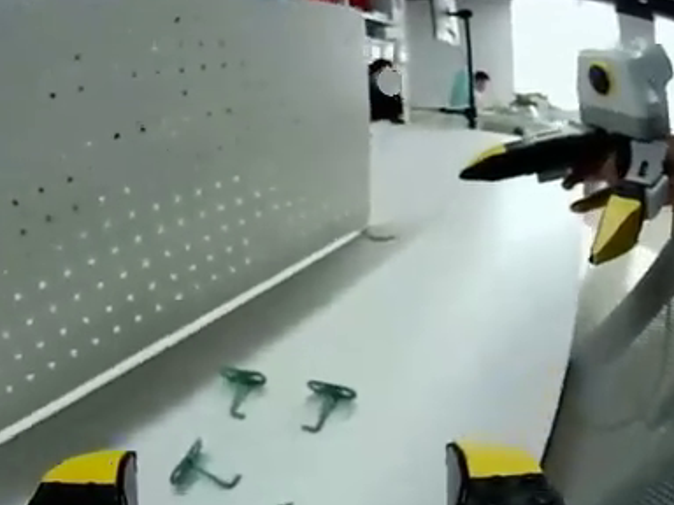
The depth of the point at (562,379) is 12.3 inches.
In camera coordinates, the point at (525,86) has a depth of 173.4 inches.
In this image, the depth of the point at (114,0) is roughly 8.9 inches.
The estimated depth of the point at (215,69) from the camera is 13.1 inches.
